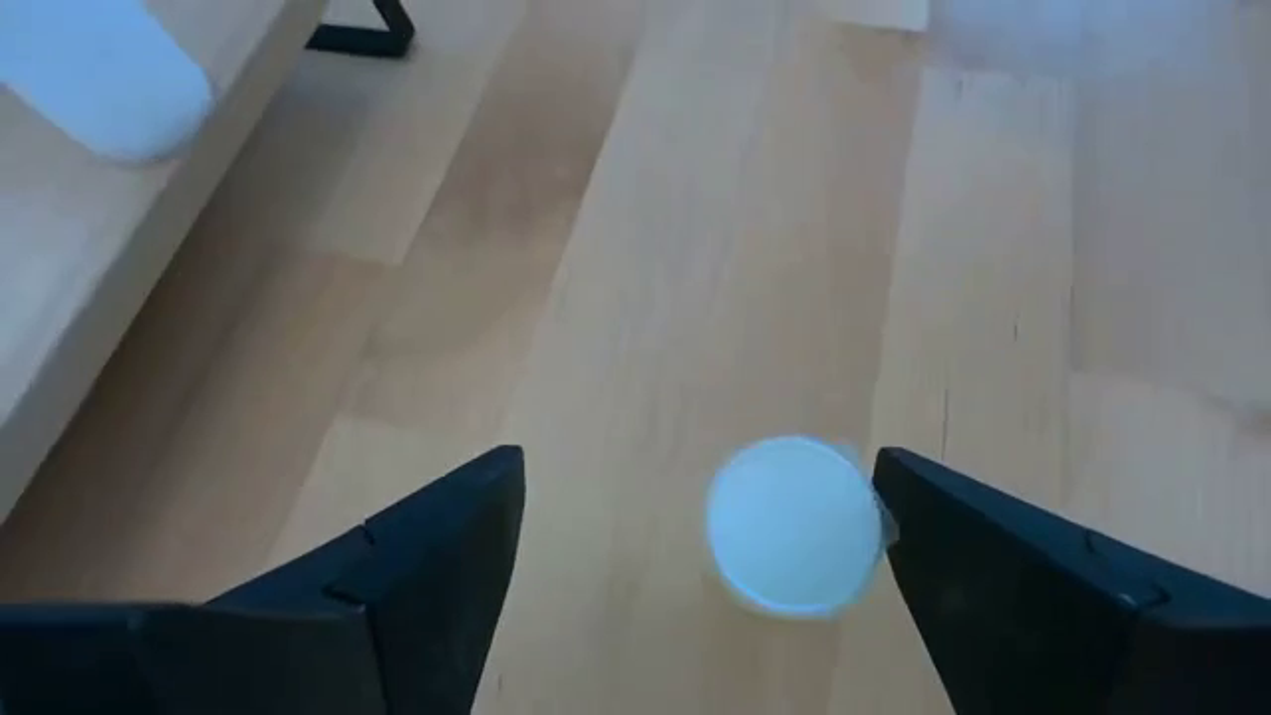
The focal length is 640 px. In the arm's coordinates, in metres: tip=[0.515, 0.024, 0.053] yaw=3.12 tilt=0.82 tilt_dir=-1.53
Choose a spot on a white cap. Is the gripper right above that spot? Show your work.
White cap: at (791, 505)
Spot straight below the gripper: (699, 539)
Error right in the image ≈ 0.013 m
Error up in the image ≈ -0.008 m (as if seen from straight overhead; perspective puts the point's pixel above the landing spot)
Image right, in the arm's axes = (cos(yaw), sin(yaw)) = (cos(3.12), sin(3.12)) = (-1.000, 0.022)
Image up, in the arm's axes = (-sin(yaw), cos(yaw)) = (-0.022, -1.000)
Move = error right × image right + error up × image up = 0.013 × (-1.000, 0.022) + (-0.008) × (-0.022, -1.000) = (-0.013, 0.008) m
Target = tip + move = (0.515, 0.024) + (-0.013, 0.008) = (0.502, 0.032) m
Distance to move = √((-0.013)² + 0.008²) = 0.015 m
Lined up (within 0.02 m)? 0.015 < 0.02, so yes
